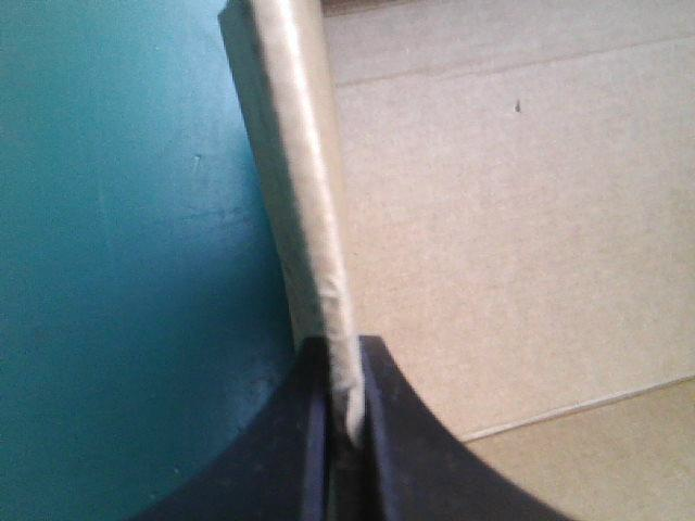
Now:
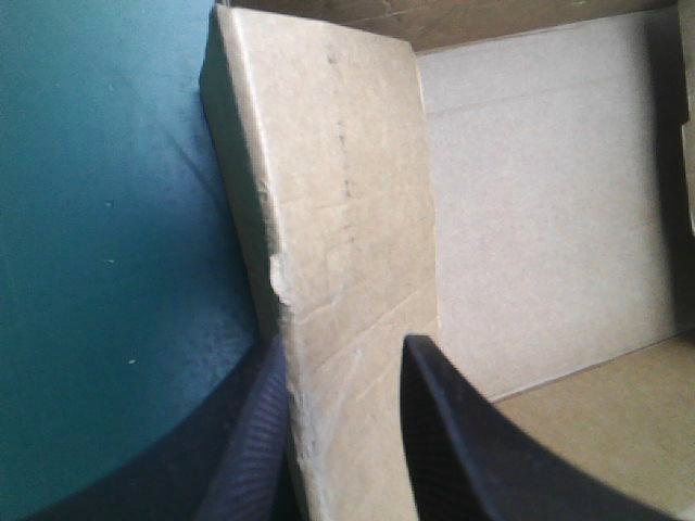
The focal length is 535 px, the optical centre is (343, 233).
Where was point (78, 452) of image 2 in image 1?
[149, 396]
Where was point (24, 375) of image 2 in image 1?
[103, 315]
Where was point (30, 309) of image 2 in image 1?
[112, 253]
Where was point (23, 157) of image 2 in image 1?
[113, 111]
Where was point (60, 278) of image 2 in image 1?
[140, 224]
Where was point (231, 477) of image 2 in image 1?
on the gripper
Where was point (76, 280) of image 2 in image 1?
[155, 226]
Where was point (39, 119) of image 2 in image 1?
[128, 77]
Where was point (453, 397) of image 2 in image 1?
on the gripper
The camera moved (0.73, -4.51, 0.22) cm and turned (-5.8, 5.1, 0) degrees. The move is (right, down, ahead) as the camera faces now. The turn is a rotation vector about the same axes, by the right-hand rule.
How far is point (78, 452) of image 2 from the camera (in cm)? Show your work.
Match in image 1: (149, 396)
Lens distortion: small
Corrected for the turn = (149, 396) rotated by (5.8, -5.1, 0) degrees = (99, 343)
Disparity in y = 343 - 452 = -109 px
Pixels from centre = 343 - 233 = 110 px
Depth = (focal length * move down - pixels from centre * move ahead) / disparity = (535 * (-4.51) - 110 * 0.22) / (-109) = (-2412.85 - 24.2) / (-109) = -2437.05 / (-109) = 22.4 cm
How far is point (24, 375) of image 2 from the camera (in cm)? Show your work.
Match in image 1: (103, 315)
Lens distortion: small
Corrected for the turn = (103, 315) rotated by (5.8, -5.1, 0) degrees = (46, 263)
Disparity in y = 263 - 375 = -112 px
Pixels from centre = 263 - 233 = 30 px
Depth = (focal length * move down - pixels from centre * move ahead) / disparity = (535 * (-4.51) - 30 * 0.22) / (-112) = (-2412.85 - 6.6) / (-112) = -2419.45 / (-112) = 21.6 cm
